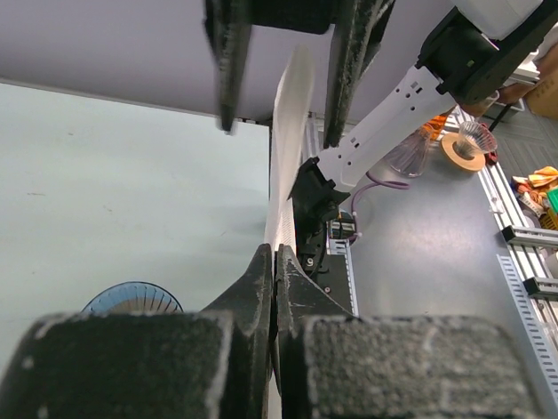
Prompt: is pixel (76, 201) further away than 90 cm from cam
True or false?
Response: false

Prompt: Guess how far pixel (119, 209) is from the lens. Reply in plain English.
Response: From the lens, pixel (119, 209) is about 58.4 cm away.

Prompt: Pixel (97, 371) or pixel (509, 33): which one is farther away from the camera? Reply in plain English.
Response: As for pixel (97, 371) and pixel (509, 33), the farther away is pixel (509, 33).

Prompt: How far does the camera sit from pixel (313, 159)? Reply in plain English.
Response: In camera coordinates, pixel (313, 159) has a depth of 53.9 cm.

Prompt: Estimate the camera's range to pixel (409, 244). Reply in plain English.
Response: The distance between the lens and pixel (409, 244) is 68.6 cm.

Prompt: How far do you reckon pixel (127, 197) is from pixel (97, 371)? Reply in plain English.
Response: The straight-line distance between pixel (127, 197) and pixel (97, 371) is 62.0 cm.

